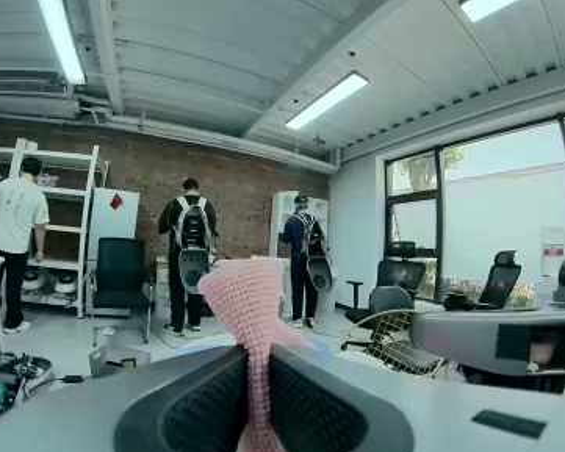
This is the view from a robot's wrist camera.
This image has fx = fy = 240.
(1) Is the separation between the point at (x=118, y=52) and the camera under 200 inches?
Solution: Yep
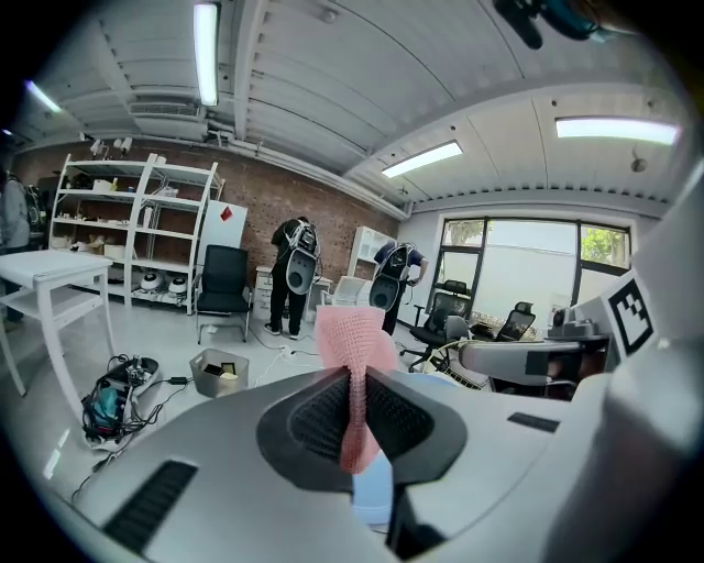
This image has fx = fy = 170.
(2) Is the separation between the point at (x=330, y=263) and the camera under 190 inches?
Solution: Yep
